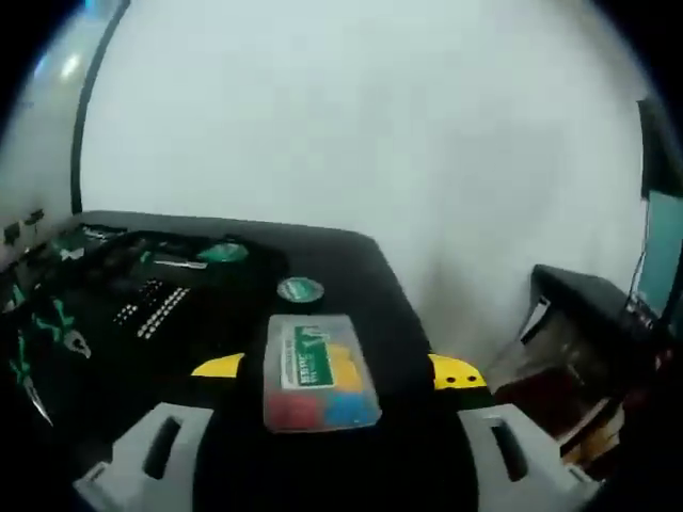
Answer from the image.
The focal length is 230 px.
The photo places the spot at (402, 204) at a depth of 0.569 m.
Judging by eye, the spot at (397, 75) is 0.428 m from the camera.
The camera is separated from the spot at (258, 180) by 0.526 m.
